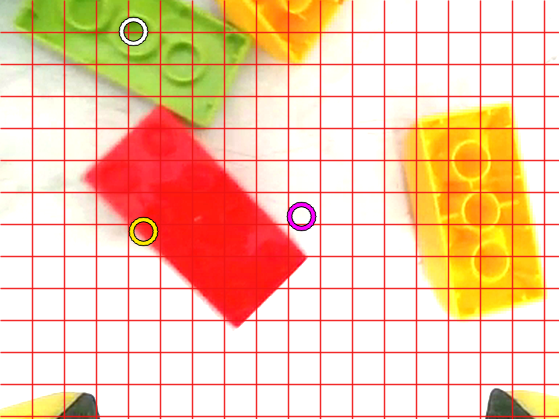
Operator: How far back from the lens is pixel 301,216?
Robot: 19.1 cm
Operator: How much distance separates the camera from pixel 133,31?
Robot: 17.3 cm
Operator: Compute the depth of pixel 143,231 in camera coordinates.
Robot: 16.7 cm
